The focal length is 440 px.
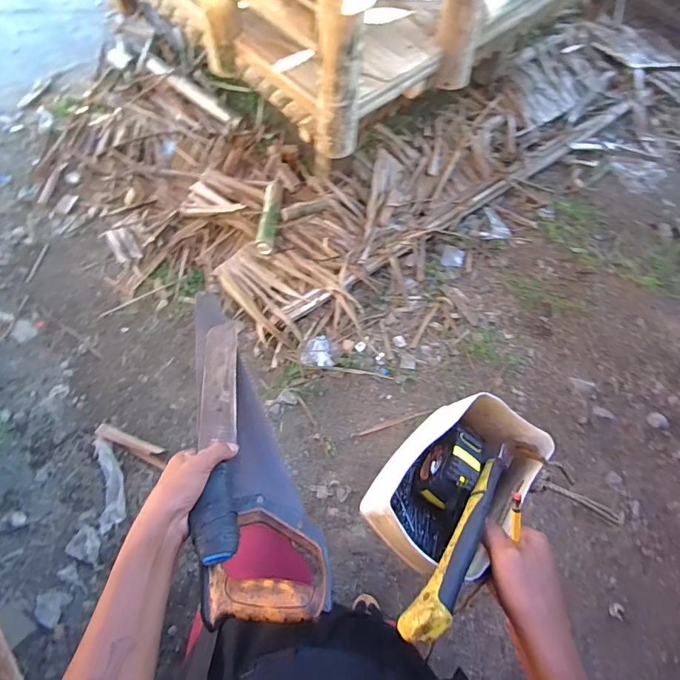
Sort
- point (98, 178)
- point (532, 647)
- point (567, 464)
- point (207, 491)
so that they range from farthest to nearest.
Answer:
point (98, 178), point (567, 464), point (207, 491), point (532, 647)

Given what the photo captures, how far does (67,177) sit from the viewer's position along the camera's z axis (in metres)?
1.896

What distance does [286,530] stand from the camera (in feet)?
1.600

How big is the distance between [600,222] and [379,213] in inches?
40.78

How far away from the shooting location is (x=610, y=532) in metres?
1.414

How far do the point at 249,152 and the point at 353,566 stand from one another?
175.6 cm

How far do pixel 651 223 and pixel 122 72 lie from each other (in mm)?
2614

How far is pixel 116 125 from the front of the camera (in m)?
1.985

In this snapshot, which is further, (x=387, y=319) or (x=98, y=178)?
(x=98, y=178)

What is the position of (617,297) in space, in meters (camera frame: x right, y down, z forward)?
(1.155, -0.177, 1.828)

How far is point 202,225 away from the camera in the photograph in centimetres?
184.8

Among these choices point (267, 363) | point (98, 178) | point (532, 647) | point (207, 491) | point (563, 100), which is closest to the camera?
point (532, 647)

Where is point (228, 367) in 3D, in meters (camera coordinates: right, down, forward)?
(-0.160, 0.040, 0.628)

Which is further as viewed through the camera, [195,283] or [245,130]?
[245,130]

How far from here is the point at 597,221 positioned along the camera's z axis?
2013mm

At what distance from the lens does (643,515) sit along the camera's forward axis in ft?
4.745

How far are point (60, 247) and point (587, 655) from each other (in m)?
2.324

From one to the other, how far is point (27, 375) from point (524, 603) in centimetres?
175.2

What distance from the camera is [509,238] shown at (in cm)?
193.9

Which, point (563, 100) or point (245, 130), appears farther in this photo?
point (563, 100)

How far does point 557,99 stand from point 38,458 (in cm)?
285.0

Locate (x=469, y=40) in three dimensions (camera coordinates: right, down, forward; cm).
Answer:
(33.2, -77.1, 112.9)

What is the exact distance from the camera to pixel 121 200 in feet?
6.173
